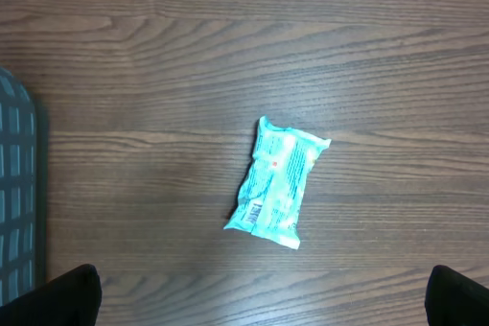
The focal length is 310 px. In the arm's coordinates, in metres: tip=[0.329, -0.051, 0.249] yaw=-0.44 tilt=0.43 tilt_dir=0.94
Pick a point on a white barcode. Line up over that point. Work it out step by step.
White barcode: pixel (255, 209)
Spot straight below the gripper: (237, 196)
Error right in the picture ≈ 0.019 m
Error up in the picture ≈ -0.012 m
Picture right, in the arm's axes = (cos(yaw), sin(yaw)) = (cos(-0.44), sin(-0.44)) = (0.905, -0.426)
Picture up, in the arm's axes = (-sin(yaw), cos(yaw)) = (0.426, 0.905)
Move = error right × picture right + error up × picture up = 0.019 × (0.905, -0.426) + (-0.012) × (0.426, 0.905) = (0.012, -0.019) m
Target = tip + move = (0.329, -0.051) + (0.012, -0.019) = (0.341, -0.070) m
Distance to move = √(0.012² + (-0.019)²) = 0.022 m
Lined up already (within 0.02 m)? 0.022 ≥ 0.02, so no
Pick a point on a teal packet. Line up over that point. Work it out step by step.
Teal packet: pixel (288, 151)
Spot straight below the gripper: (237, 196)
Error right in the picture ≈ 0.052 m
Error up in the picture ≈ 0.050 m
Picture right, in the arm's axes = (cos(yaw), sin(yaw)) = (cos(-0.44), sin(-0.44)) = (0.905, -0.426)
Picture up, in the arm's axes = (-sin(yaw), cos(yaw)) = (0.426, 0.905)
Move = error right × picture right + error up × picture up = 0.052 × (0.905, -0.426) + 0.050 × (0.426, 0.905) = (0.068, 0.023) m
Target = tip + move = (0.329, -0.051) + (0.068, 0.023) = (0.397, -0.028) m
Distance to move = √(0.068² + 0.023²) = 0.072 m
Lined up already (within 0.02 m)? 0.072 ≥ 0.02, so no
